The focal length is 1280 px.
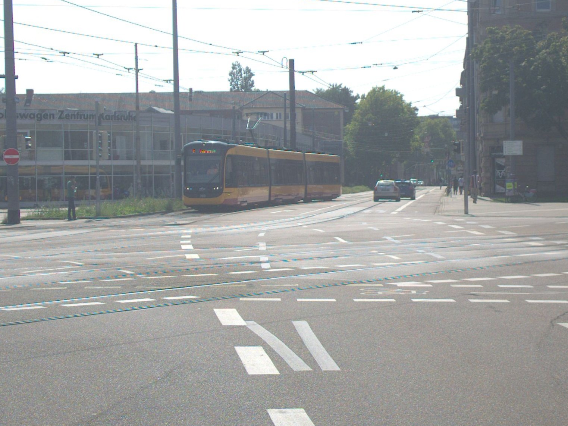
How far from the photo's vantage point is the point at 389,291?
16.4m

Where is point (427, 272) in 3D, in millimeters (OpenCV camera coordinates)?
(2174, 893, 19417)

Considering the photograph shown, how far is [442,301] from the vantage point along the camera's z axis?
15.6 m

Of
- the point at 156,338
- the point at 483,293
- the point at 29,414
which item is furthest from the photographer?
the point at 483,293

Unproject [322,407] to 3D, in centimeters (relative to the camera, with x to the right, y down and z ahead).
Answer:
(27, 134, 885)

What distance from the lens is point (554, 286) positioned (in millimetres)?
17463

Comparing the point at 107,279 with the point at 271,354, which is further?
the point at 107,279

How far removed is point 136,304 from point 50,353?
12.5 ft

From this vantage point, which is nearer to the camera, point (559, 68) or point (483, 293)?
point (483, 293)

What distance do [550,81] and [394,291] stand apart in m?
58.3

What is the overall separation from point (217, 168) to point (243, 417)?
53937 millimetres

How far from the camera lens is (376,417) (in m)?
8.50

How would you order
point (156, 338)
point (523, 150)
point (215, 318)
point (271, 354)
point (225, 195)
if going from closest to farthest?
point (271, 354) < point (156, 338) < point (215, 318) < point (225, 195) < point (523, 150)

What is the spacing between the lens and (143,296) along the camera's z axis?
629 inches

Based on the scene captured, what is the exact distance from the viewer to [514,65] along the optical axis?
7348 cm

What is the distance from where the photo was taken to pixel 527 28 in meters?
74.7

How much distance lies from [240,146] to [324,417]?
5328 centimetres

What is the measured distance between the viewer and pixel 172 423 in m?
8.15

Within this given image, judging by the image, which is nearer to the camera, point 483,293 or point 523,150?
point 483,293

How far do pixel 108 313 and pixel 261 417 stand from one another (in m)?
6.10

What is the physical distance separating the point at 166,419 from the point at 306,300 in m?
7.24

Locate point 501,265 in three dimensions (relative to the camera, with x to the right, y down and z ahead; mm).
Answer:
(3534, 841, 20873)

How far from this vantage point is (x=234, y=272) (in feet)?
65.8
